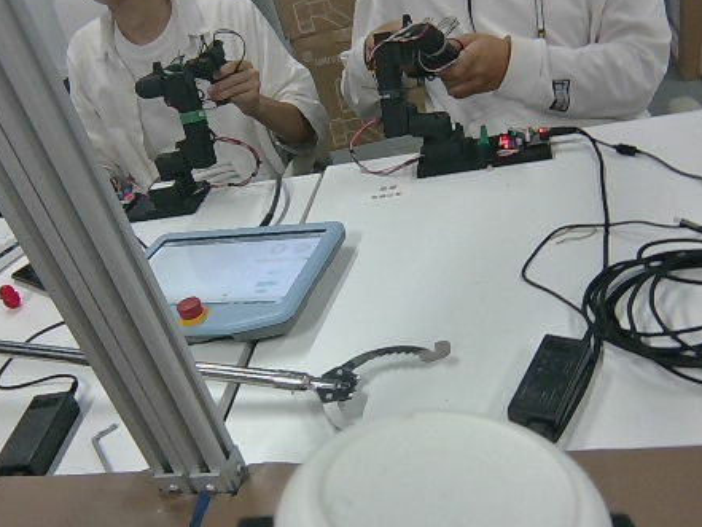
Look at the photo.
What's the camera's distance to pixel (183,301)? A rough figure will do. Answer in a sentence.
The camera is 87 centimeters from pixel (183,301).

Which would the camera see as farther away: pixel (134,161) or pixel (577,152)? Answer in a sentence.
That would be pixel (134,161).

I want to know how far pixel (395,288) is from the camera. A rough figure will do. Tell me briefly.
87 centimeters or so.

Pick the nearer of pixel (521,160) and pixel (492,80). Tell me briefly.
Pixel (521,160), by the look of it.

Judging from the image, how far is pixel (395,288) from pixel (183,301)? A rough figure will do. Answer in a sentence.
It comes to 25 centimeters.

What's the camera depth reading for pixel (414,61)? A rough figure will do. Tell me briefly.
Looks like 112 centimeters.

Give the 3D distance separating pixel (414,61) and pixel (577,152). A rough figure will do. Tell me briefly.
About 28 centimeters, straight-line.

